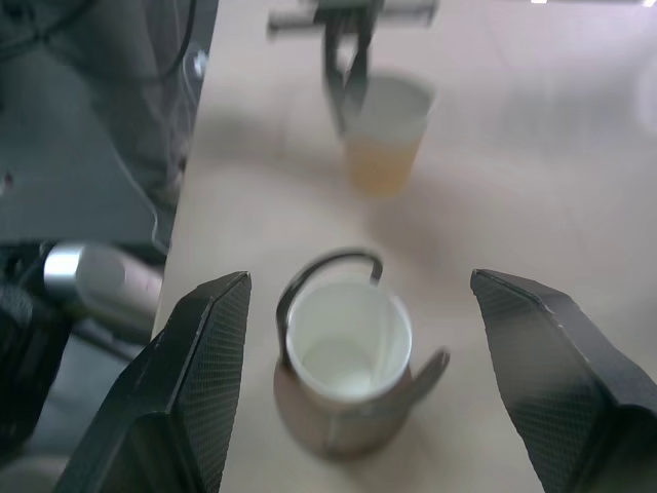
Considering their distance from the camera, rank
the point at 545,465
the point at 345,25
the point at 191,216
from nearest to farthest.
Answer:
the point at 545,465
the point at 345,25
the point at 191,216

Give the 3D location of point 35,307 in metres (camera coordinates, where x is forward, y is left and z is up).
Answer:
(0.417, 0.295, -0.061)

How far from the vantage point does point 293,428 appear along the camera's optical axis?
28.2 centimetres

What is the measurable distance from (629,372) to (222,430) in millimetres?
68

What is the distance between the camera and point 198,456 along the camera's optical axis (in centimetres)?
6.4

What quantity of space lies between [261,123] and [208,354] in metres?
0.41

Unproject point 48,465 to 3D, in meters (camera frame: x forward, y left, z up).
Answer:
(0.372, 0.251, -0.200)

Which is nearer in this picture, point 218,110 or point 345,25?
point 345,25

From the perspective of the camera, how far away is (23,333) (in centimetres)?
40.1

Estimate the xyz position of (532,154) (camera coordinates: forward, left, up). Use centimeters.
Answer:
(45.1, -23.4, 10.4)

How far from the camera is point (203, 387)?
68 millimetres

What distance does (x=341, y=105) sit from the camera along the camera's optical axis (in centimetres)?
29.3

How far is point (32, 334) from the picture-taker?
40.9 centimetres

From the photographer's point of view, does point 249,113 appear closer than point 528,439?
No

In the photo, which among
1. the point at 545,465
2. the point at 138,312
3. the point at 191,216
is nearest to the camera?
the point at 545,465

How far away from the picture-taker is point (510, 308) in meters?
0.08

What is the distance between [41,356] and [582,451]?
48.7 cm

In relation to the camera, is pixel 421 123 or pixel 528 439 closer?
pixel 528 439

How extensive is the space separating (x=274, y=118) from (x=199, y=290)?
39.5 cm

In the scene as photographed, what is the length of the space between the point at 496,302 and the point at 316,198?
1.023 feet

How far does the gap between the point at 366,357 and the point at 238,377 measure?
229 mm

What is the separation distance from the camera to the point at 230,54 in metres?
0.50

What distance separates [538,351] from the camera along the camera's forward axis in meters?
0.07
